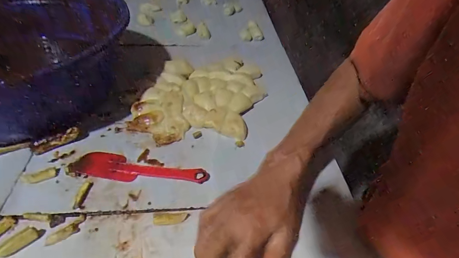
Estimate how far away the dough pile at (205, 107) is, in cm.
56.1
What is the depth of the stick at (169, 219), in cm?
37.6
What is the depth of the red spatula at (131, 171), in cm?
43.2
